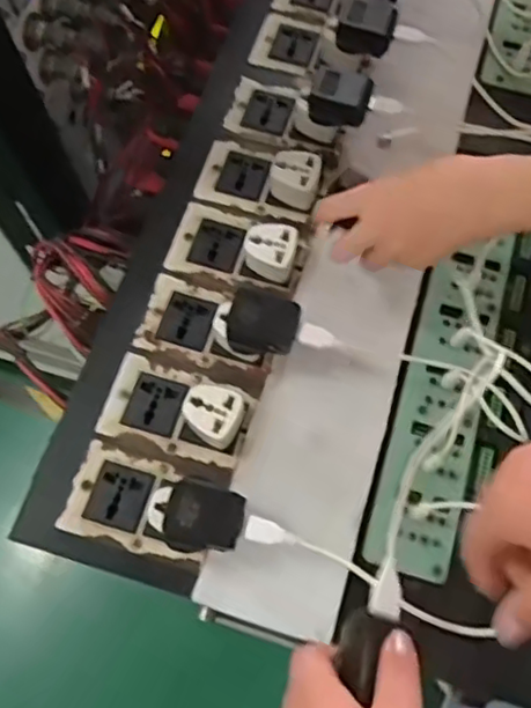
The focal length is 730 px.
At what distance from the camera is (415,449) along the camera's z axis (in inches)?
20.98

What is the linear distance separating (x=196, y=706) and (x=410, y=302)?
3.497ft

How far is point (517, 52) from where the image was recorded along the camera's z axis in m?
0.644

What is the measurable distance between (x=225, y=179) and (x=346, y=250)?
0.544 feet

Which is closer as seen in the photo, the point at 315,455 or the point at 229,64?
the point at 315,455

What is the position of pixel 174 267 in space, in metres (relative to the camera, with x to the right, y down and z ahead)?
(-0.073, -0.069, 0.578)

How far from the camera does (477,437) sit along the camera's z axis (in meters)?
0.530

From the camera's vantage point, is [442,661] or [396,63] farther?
[396,63]

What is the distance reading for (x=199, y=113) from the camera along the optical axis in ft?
2.233

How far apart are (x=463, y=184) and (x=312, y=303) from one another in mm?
174

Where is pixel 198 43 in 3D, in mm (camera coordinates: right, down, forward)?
(-69, -318, 726)

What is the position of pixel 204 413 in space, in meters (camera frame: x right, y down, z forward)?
(-0.042, 0.041, 0.506)

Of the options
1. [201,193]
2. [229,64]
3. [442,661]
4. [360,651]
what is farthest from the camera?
[229,64]

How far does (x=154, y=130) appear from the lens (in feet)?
2.276

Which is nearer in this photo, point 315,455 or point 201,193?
point 315,455

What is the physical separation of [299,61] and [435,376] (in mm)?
314

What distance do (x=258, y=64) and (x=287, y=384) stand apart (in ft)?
1.020

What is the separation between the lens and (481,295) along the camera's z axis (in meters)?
0.570

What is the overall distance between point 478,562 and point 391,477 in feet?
0.477

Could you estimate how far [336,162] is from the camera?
606 mm

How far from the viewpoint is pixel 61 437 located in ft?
1.746

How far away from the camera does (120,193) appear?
2.388ft

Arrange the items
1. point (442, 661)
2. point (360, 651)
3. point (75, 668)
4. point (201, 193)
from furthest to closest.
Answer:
point (75, 668) → point (201, 193) → point (442, 661) → point (360, 651)
